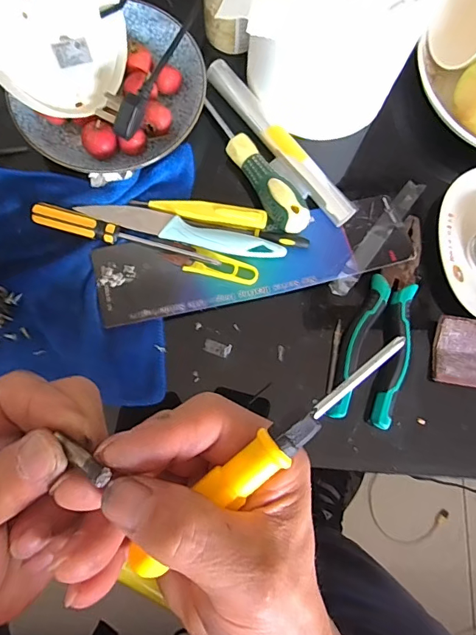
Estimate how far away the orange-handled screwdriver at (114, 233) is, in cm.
40.0
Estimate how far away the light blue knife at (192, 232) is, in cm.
40.9
